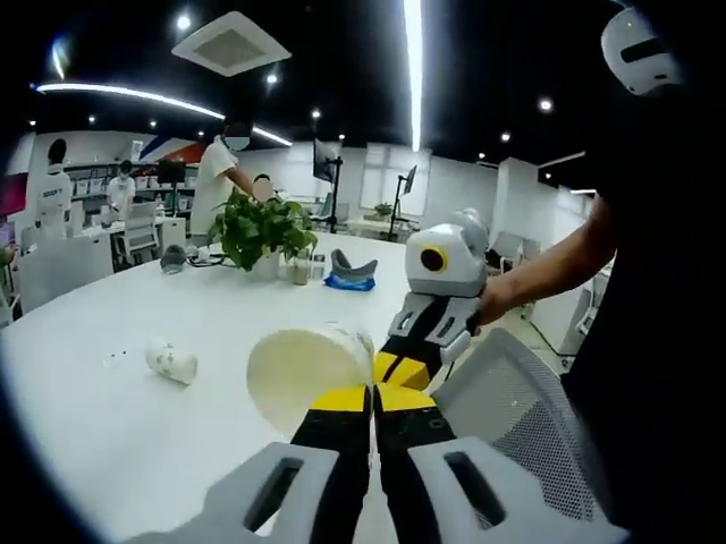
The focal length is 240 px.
Tell which is farther away: the potted plant @ (261, 227) or the paper cup @ (306, 380).
Answer:
The potted plant, I'd say.
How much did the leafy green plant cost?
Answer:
Can't tell from the photo.
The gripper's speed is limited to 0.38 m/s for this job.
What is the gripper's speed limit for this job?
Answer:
0.38 m/s
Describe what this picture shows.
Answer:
A gripper with yellow-tipped fingers is at a white table with cups and a leafy plant, in an office where several people are standing.
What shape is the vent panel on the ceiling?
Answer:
It is a four-sided panel, roughly square.
